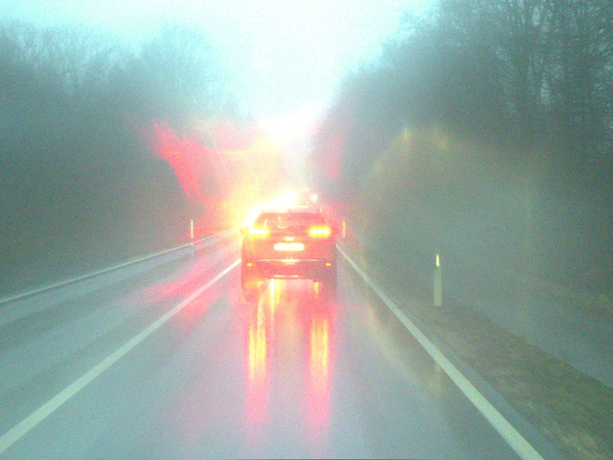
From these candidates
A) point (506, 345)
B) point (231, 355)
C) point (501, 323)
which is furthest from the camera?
point (231, 355)

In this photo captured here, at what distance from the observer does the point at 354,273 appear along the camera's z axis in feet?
74.8

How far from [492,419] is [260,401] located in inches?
514

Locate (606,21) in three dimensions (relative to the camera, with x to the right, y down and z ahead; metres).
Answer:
(7.89, -5.45, 34.44)

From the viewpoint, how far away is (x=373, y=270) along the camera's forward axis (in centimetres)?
2275

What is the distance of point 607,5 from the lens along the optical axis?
37285 millimetres

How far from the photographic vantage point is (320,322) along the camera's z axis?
74.6 feet

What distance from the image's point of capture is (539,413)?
1010 centimetres

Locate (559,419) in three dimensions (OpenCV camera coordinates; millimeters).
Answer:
(1891, 1404, 9786)

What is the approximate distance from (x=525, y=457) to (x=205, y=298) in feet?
48.9

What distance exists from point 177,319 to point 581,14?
2246cm

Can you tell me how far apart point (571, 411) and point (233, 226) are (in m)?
13.0

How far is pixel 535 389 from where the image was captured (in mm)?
11392

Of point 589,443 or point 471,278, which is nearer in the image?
point 589,443

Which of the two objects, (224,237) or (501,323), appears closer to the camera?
(501,323)

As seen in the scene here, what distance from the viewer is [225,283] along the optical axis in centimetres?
2271

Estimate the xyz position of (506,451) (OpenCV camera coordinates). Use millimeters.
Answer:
(1332, 1463, 8725)

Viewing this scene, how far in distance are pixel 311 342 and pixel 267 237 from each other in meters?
1.96

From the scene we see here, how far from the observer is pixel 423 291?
21.1 meters

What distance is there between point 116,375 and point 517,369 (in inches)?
153

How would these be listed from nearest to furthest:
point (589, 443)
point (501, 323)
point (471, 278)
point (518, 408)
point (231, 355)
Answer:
point (589, 443) → point (518, 408) → point (501, 323) → point (471, 278) → point (231, 355)

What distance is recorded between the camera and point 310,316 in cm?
2284

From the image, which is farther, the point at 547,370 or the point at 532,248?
the point at 532,248
